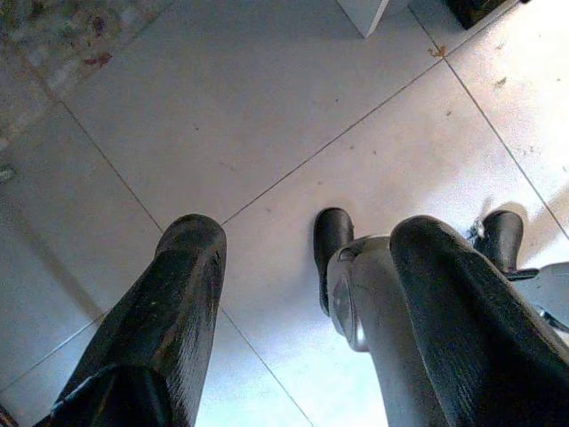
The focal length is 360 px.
what is distance of the floor tiles at (268, 116) to the camera
Tell me briefly. 633 mm.
Find the depth of point (495, 151). Tell me briefly. Approximately 607 mm.
How far away does point (470, 259) sit from the point where this was shot? Tell me briefly. Somewhere near 71 mm.
How far apart, point to point, are point (256, 273) and the floor tiles at (268, 116)? Tell me briefly. Close to 278 mm.
